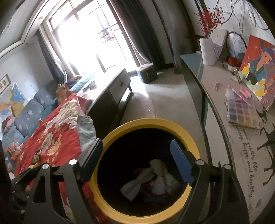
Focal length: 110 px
the white vase at x=208, y=52 range from camera:
498 mm
sensor-to-low cabinet at x=110, y=96 distance:
1019 mm
farther object (the stool at x=146, y=72 | pixel x=175, y=44):
The stool at x=146, y=72
pixel x=192, y=78 rearward offset from the desk at x=215, y=110:
303 mm
estimated depth of pixel x=72, y=45:
1852 mm
pixel x=135, y=47 depth estimate:
1512 mm
depth to pixel x=206, y=123:
498 mm
direct distance the white vase at x=208, y=52–the low cabinet at x=110, y=96:
942 mm
